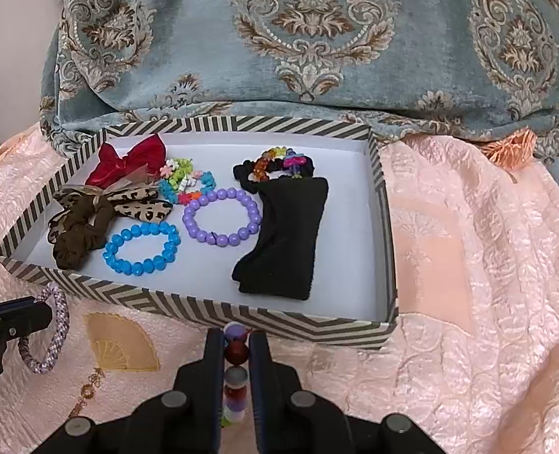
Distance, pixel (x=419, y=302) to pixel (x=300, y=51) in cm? around 32.4 cm
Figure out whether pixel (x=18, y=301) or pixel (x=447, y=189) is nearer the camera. pixel (x=18, y=301)
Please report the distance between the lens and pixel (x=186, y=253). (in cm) around 23.7 cm
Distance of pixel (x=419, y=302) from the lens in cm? around 20.1 cm
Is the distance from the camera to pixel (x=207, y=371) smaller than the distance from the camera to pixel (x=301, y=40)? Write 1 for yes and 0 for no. 1
